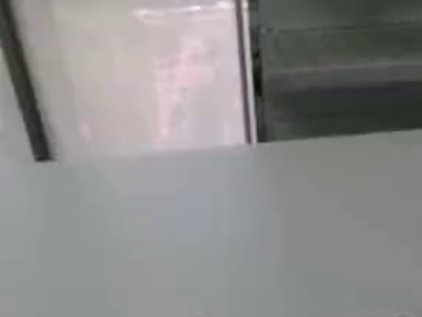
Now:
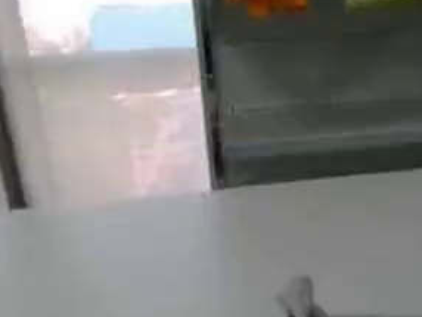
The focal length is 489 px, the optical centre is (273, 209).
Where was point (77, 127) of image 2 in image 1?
[96, 48]
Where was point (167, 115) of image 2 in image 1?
[196, 35]
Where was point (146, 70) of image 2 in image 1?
out of view
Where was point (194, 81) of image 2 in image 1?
out of view
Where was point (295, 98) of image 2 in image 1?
[342, 17]
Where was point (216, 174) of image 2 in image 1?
[254, 109]
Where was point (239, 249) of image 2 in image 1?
[312, 244]
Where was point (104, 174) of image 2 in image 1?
[126, 101]
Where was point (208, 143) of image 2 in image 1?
[245, 70]
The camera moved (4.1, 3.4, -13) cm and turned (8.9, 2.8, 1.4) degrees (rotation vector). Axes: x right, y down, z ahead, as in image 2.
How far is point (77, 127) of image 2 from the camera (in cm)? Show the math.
Match in image 1: (96, 48)
Lens distortion: small
With the camera's turn undone = (96, 48) rotated by (-8.9, -2.8, -1.4) degrees = (73, 131)
Parallax in x = 73 - 77 = -4 px, too small to triangulate
Depth by eye ≈ 169.3 cm
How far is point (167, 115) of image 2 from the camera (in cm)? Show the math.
Match in image 1: (196, 35)
Lens distortion: small
With the camera's turn undone = (196, 35) rotated by (-8.9, -2.8, -1.4) degrees = (172, 118)
Parallax in x = 172 - 167 = 5 px, too small to triangulate
Depth by eye ≈ 171.3 cm
